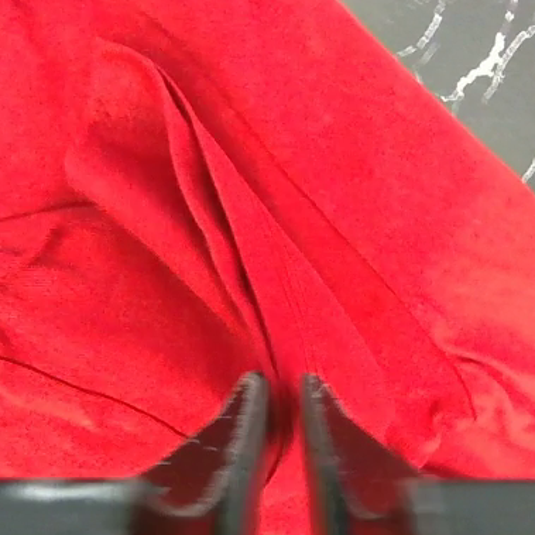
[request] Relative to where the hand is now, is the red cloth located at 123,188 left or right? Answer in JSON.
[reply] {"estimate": "left"}
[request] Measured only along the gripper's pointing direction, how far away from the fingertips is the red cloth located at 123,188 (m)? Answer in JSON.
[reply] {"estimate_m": 0.051}
